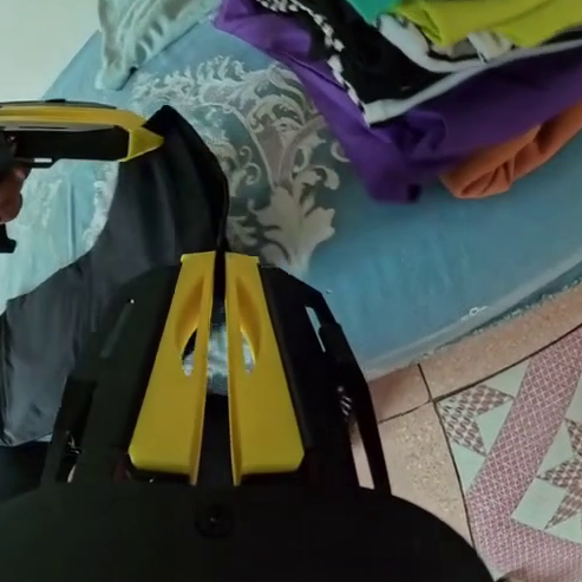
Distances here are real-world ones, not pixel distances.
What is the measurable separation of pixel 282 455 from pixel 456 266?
0.749 ft

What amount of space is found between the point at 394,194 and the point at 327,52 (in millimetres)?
122

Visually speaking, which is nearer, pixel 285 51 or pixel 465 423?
pixel 285 51

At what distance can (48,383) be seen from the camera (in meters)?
0.448

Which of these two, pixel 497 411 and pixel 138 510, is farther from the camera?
pixel 497 411

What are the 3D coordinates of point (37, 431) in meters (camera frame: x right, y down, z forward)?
(-0.447, 0.272, 0.459)

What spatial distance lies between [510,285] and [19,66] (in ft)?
4.568

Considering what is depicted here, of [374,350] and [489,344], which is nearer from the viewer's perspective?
[374,350]

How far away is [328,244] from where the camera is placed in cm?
28.5

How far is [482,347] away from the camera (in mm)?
762

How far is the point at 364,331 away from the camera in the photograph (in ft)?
0.912

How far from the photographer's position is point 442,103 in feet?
0.549

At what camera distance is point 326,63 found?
231 mm

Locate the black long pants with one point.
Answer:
(167, 209)

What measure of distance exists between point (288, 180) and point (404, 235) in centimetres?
12.5

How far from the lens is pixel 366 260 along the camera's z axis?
271 mm

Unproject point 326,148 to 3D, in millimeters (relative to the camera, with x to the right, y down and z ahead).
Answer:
(38, -135, 302)

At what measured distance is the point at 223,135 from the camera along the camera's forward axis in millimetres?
373
